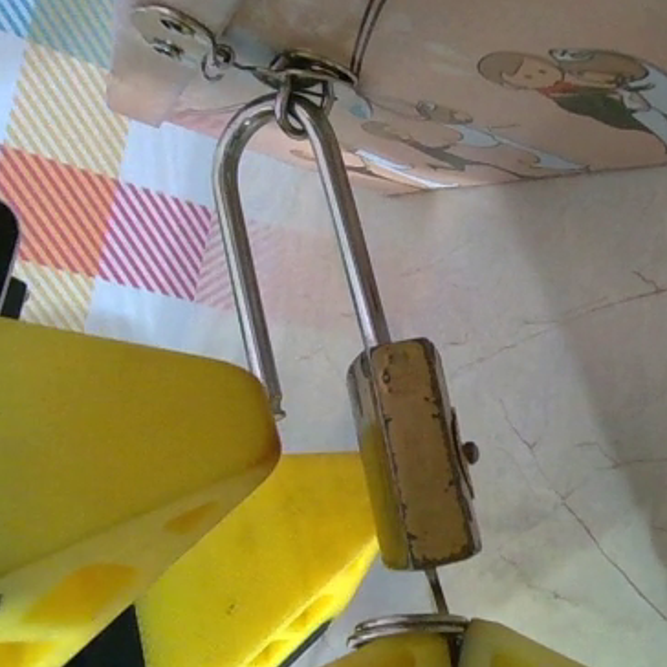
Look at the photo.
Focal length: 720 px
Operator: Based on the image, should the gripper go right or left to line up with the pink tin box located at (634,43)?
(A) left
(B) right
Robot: (B)
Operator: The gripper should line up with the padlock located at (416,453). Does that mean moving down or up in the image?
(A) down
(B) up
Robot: (B)
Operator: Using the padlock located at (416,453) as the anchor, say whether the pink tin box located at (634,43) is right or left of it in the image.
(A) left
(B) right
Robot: (B)
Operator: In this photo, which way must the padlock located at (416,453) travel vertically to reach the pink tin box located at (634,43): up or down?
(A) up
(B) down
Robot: (A)
